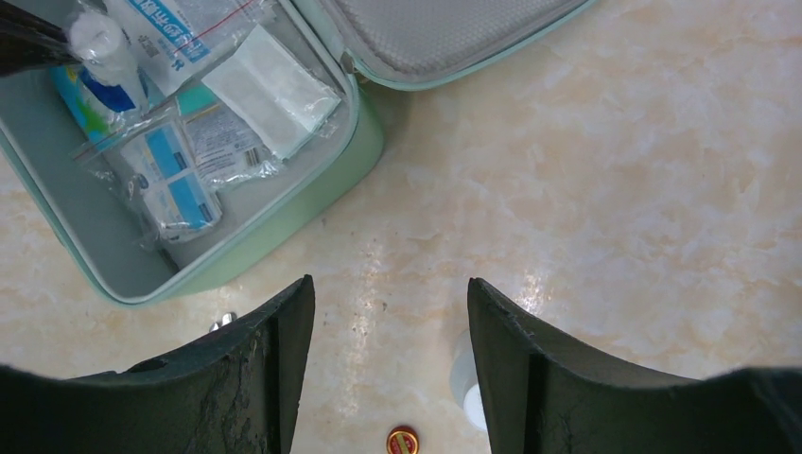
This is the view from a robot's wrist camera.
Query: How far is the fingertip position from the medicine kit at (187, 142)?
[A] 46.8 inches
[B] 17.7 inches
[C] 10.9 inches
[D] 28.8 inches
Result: [C]
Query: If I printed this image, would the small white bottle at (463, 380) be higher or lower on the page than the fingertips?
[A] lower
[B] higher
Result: [A]
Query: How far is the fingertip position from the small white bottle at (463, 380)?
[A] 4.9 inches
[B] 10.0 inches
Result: [A]
